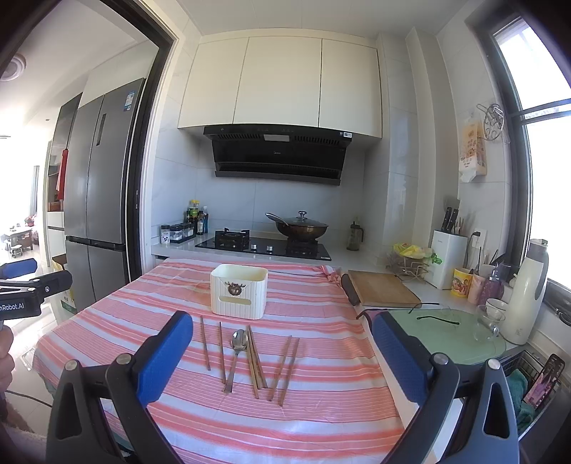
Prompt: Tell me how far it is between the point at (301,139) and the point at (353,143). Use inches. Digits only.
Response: 14.7

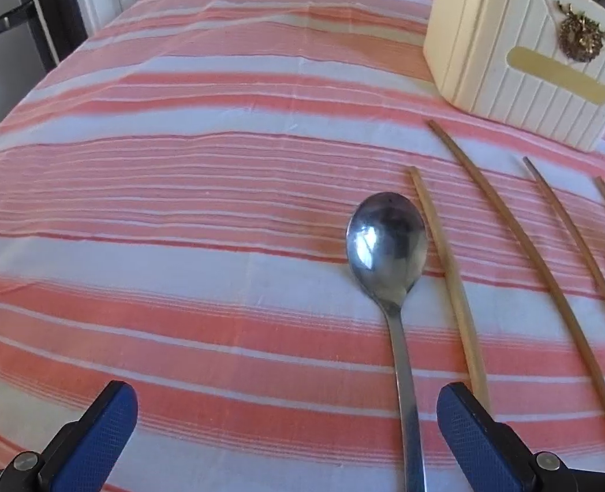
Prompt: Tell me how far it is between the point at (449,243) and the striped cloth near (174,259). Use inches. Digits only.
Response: 5.0

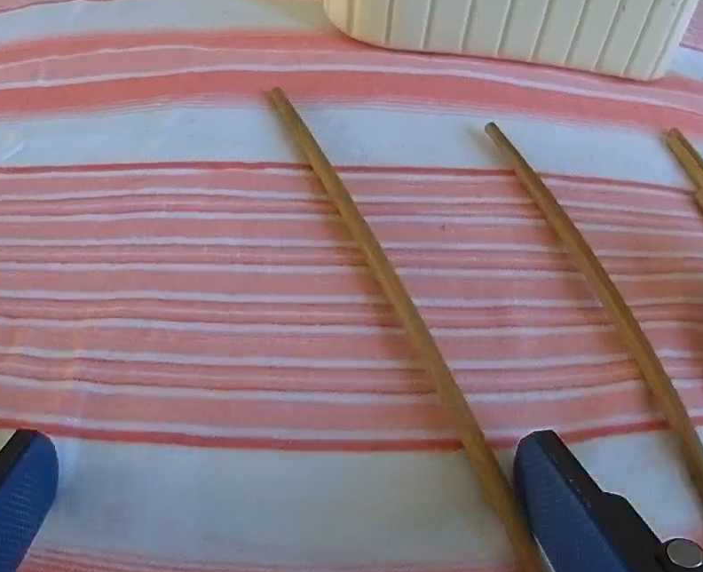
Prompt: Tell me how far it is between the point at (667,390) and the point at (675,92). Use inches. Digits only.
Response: 5.9

